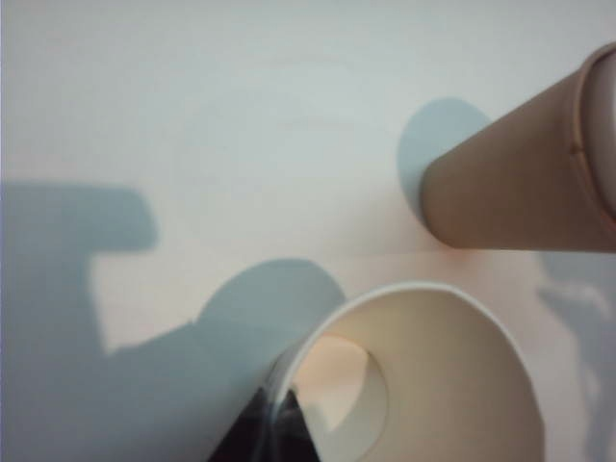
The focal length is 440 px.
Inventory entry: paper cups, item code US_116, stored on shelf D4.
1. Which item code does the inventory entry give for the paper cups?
The item code for the paper cups is US_116.
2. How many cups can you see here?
There are two cups in view.
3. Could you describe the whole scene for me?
A pale, cream-coloured cup is seen from above with its open mouth facing the camera, and dark gripper tips are at its rim near the bottom edge. A tan cup is partly cut off at the upper right. Both are on a plain whitish surface with soft bluish-grey shadows.
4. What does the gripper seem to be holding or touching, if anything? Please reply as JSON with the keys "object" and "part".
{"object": "pale cream cup", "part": "rim"}
5. Determine whether the surface at (507,445) or the surface at (577,276) is closer to the camera.
The surface at (507,445).
6. Estimate the camera's range to the cup wall near (423,386). In cm, please.
14.9 centimetres.
7. Let me know whether the surface at (364,283) is farther from the camera than 49 centimetres. (yes/no)
No.
8. What is the depth value of the surface at (202,219) in cm?
18.2 centimetres.
